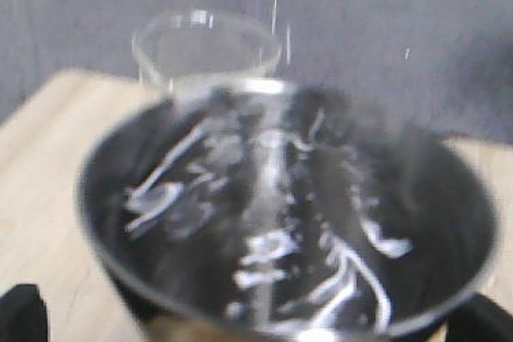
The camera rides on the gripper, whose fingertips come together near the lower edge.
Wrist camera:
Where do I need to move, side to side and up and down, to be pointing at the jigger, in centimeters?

0.6 cm to the right / 1.8 cm up.

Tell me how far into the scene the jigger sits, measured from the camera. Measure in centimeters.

Around 11.1 cm.

